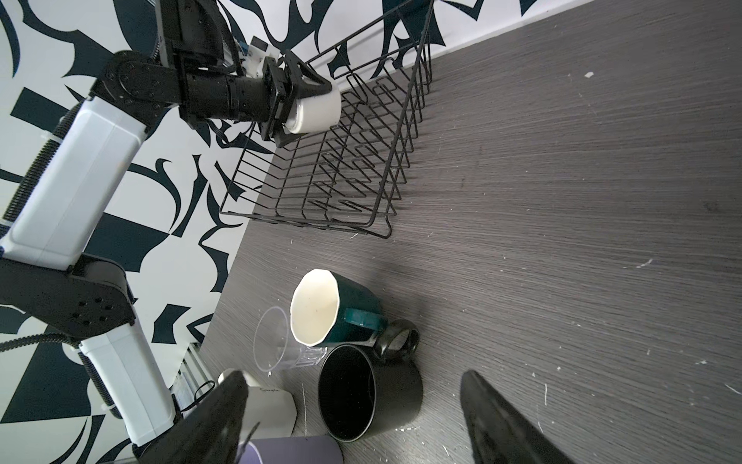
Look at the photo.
Gripper's trailing side when heading for the cup at <320, 318>, camera view: right or left?
[A] right [B] left
Answer: A
If y increases upward from the bottom of the image, is the y of the cup at <320, 318> minus the y of the black mug at <387, 401> negative or positive?
[A] positive [B] negative
Answer: A
